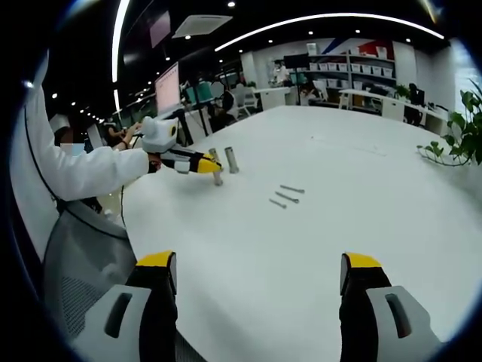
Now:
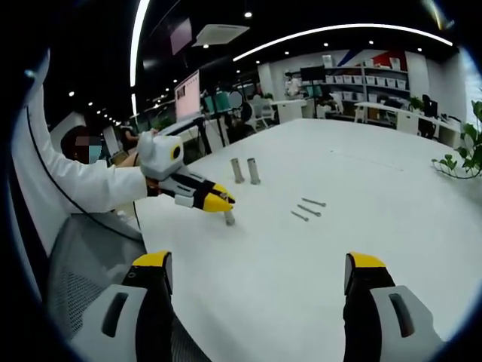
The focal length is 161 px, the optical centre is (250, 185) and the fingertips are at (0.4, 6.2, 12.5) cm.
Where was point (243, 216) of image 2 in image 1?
[224, 204]
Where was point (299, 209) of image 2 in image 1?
[277, 196]
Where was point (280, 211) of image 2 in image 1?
[259, 199]
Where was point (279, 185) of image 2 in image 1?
[257, 172]
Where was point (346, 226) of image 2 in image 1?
[325, 213]
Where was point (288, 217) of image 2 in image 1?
[267, 205]
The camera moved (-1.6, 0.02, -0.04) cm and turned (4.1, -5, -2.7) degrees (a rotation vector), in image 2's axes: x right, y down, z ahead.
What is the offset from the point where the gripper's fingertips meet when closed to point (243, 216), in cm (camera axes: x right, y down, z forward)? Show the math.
Match in image 1: (224, 204)
Lens distortion: small
Without the rotation = (224, 204) rotated by (-4.1, 5, 2.7) degrees = (237, 215)
Disparity in x = 237 - 243 = -6 px, too small to triangulate
Depth ≈ 30.9 cm
Right of the camera = (x - centre x) · depth / focal length = (243 - 250) · 30.9 / 161 = -1.3 cm
Down from the camera = (y - centre y) · depth / focal length = (216 - 185) · 30.9 / 161 = 5.9 cm
Offset = (right, down, depth) - fingertips = (-1.3, 5.9, 30.9) - (0.4, 6.2, 12.5) = (-1.7, -0.3, 18.4) cm
Between the fingers? no
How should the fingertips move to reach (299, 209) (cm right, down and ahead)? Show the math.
Match in image 1: (277, 196)
Lens distortion: small
Without the rotation = (277, 196) rotated by (-4.1, 5, 2.7) degrees = (291, 210)
Disparity in x = 291 - 299 = -8 px, too small to triangulate
Depth ≈ 29.2 cm
Right of the camera ≈ 9.3 cm
Down from the camera ≈ 4.6 cm
Offset = (right, down, depth) - fingertips = (9.3, 4.6, 29.2) - (0.4, 6.2, 12.5) = (8.9, -1.6, 16.7) cm
Between the fingers? no
